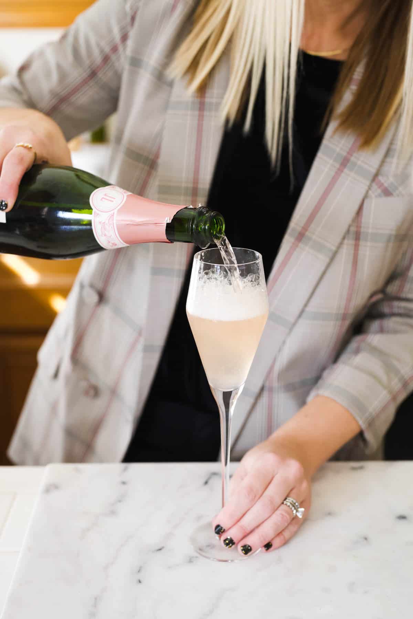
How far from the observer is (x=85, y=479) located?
71 centimetres

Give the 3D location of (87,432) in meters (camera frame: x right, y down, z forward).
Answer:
(-0.21, 0.22, 1.06)

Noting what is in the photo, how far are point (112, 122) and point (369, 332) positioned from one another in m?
1.44

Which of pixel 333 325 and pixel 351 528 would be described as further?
pixel 333 325

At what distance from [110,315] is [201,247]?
48 cm

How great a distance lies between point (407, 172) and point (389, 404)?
36 cm

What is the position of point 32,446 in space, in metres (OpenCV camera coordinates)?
(-0.34, 0.27, 1.15)

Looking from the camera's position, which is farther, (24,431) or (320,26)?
(24,431)

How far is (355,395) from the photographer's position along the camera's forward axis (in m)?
0.86

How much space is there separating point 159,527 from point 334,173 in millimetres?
565

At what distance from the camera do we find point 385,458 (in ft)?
4.07

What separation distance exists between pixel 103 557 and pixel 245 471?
193mm

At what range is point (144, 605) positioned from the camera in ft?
1.73

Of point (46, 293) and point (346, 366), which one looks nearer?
point (346, 366)

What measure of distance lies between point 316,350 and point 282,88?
16.2 inches

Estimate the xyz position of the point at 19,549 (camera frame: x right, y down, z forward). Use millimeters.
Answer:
(-196, 251, 622)

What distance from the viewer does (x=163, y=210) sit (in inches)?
23.0

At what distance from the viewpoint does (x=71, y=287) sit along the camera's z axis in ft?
5.72

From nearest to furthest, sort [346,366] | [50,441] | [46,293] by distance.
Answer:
1. [346,366]
2. [50,441]
3. [46,293]

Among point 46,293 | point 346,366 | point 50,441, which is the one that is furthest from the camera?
point 46,293

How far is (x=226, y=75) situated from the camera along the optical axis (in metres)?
0.91

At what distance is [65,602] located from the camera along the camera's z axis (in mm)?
528

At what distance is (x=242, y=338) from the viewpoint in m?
0.57
